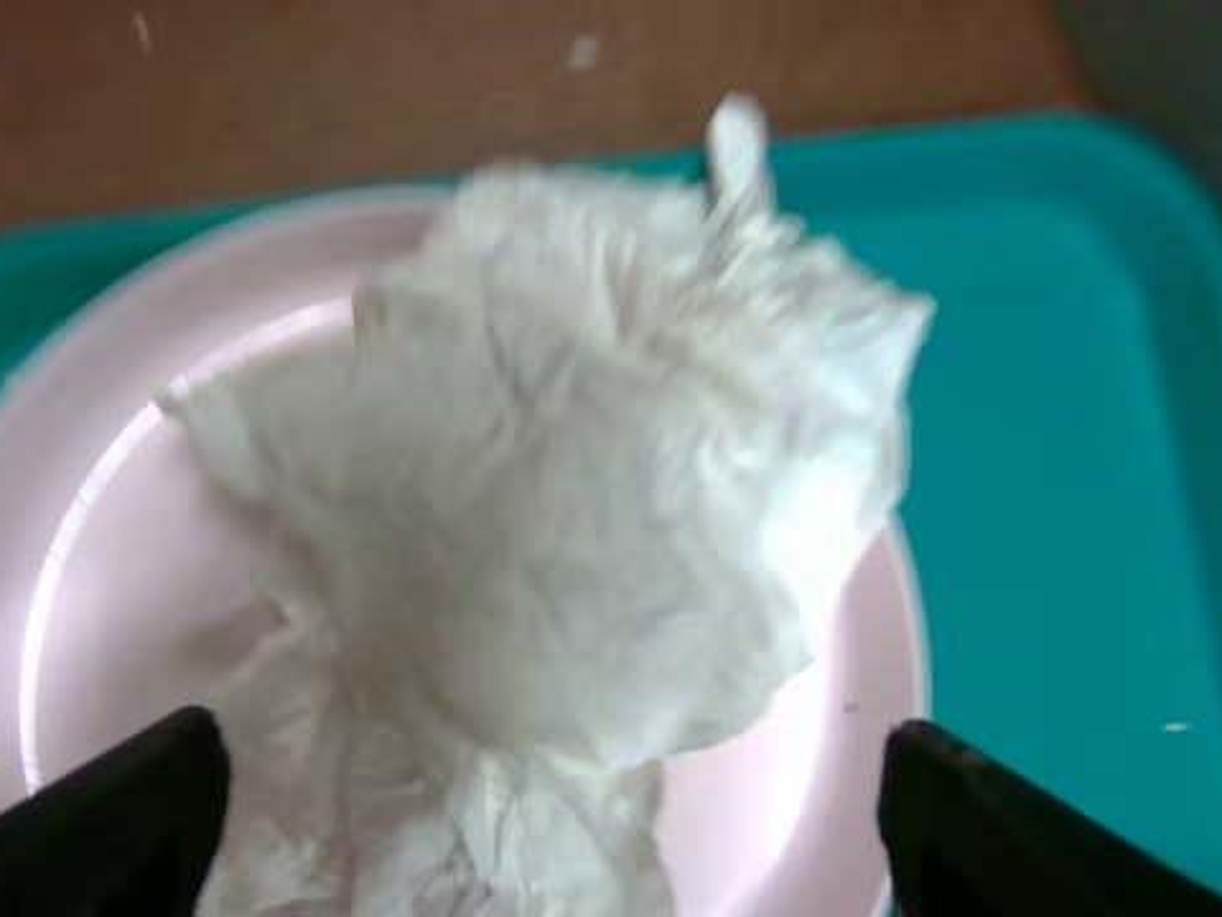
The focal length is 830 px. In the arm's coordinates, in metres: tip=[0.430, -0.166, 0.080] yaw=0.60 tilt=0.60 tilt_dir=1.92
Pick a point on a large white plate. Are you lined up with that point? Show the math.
Large white plate: at (72, 620)
Spot straight below the gripper: (517, 707)
Offset right in the picture ≈ -0.078 m
Offset up in the picture ≈ 0.010 m
Picture right, in the arm's axes = (cos(yaw), sin(yaw)) = (cos(0.60), sin(0.60)) = (0.825, 0.565)
Picture up, in the arm's axes = (-sin(yaw), cos(yaw)) = (-0.565, 0.825)
Move = offset right × picture right + offset up × picture up = -0.078 × (0.825, 0.565) + 0.010 × (-0.565, 0.825) = (-0.070, -0.036) m
Goal = tip + move = (0.430, -0.166) + (-0.070, -0.036) = (0.360, -0.202) m
Length of the move = √((-0.070)² + (-0.036)²) = 0.079 m
Lined up (within 0.02 m)? 0.079 ≥ 0.02, so no
